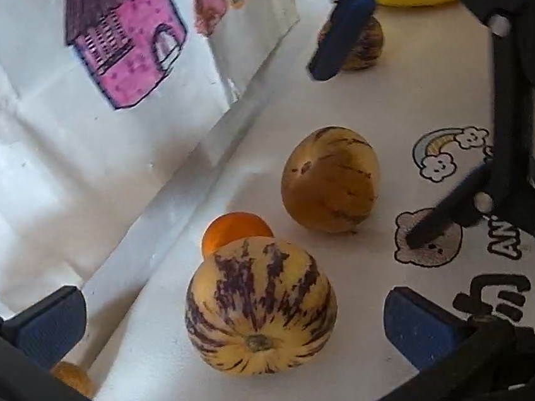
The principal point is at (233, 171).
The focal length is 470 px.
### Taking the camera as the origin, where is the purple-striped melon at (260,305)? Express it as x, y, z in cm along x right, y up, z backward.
0.8, -3.9, -14.2

